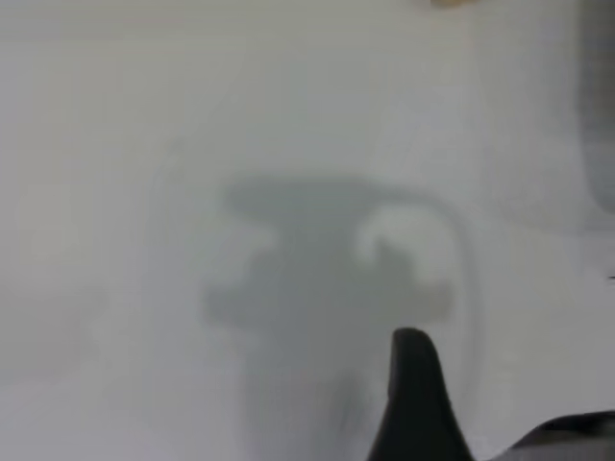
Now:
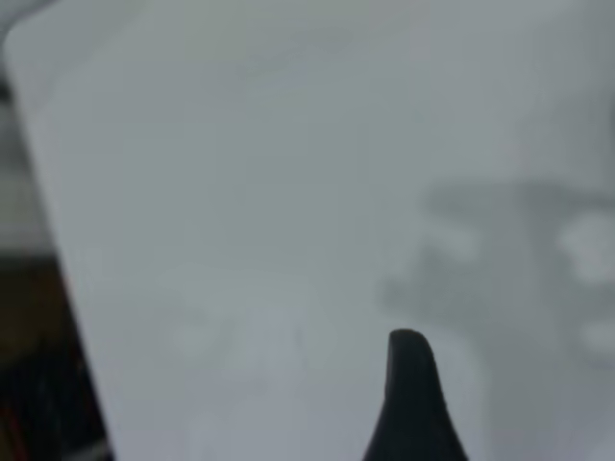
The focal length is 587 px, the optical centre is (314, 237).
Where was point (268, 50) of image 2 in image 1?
out of view
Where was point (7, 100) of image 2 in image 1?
out of view
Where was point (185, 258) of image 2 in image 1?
[30, 24]
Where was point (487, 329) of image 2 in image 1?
[402, 165]
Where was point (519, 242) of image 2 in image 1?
[455, 70]
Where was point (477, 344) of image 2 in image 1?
[387, 180]
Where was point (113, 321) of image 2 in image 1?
out of view
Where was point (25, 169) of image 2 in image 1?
out of view
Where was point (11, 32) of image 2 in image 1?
out of view
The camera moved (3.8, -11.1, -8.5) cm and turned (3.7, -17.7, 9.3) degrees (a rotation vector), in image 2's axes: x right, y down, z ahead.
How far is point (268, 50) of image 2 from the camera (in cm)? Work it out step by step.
Match in image 1: out of view, so can't triangulate
Estimated depth ≈ 49.2 cm
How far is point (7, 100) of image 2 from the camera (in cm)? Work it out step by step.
Match in image 1: out of view, so can't triangulate
Estimated depth ≈ 65.5 cm
